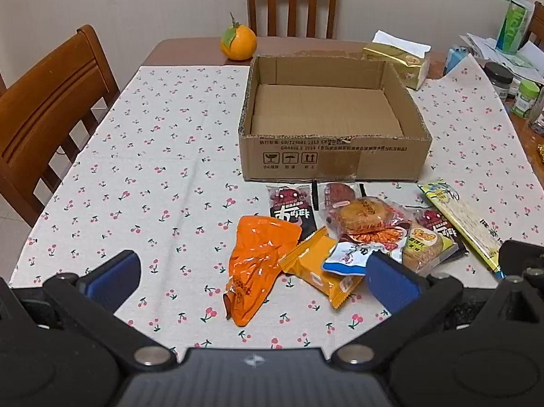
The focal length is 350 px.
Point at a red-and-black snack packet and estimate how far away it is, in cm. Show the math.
Location: (290, 203)
Opposite edges: (270, 215), (312, 212)
Size in the image = √((312 − 270)² + (215 − 212)²) = 42 px
Real size ≈ 5.2 cm
Depth = focal length × real size ÷ size in the image = 350 × 5.2 ÷ 42 = 43.3 cm
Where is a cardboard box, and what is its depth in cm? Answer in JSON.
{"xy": [326, 119], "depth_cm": 55.2}
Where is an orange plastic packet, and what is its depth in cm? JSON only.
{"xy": [266, 240], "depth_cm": 38.3}
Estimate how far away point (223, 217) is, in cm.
43.1
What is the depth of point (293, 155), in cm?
43.7
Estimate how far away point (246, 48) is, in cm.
71.6
